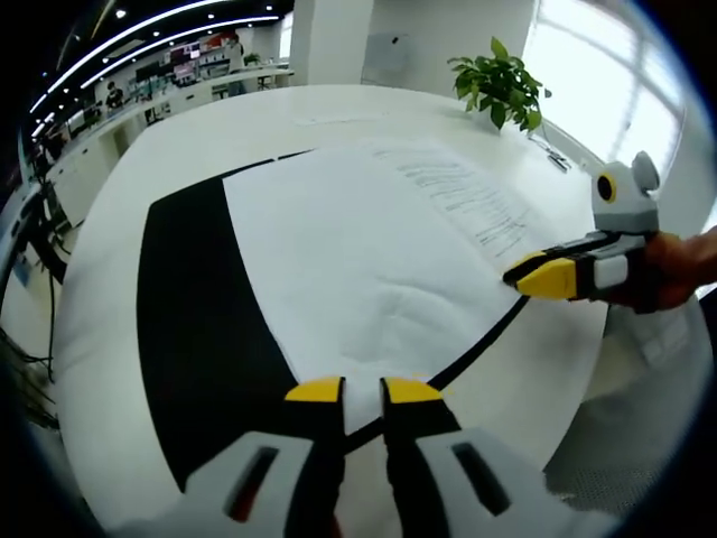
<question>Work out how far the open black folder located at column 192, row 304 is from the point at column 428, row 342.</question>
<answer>~172 millimetres.</answer>
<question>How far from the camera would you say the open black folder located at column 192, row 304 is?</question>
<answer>~143 millimetres.</answer>
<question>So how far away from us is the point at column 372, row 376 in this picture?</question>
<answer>~129 millimetres.</answer>
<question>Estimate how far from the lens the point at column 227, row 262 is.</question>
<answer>~170 millimetres.</answer>
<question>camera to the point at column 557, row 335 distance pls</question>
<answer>~162 millimetres.</answer>
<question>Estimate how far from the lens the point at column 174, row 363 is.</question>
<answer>~113 millimetres.</answer>
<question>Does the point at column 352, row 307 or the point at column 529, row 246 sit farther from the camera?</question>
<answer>The point at column 529, row 246.</answer>
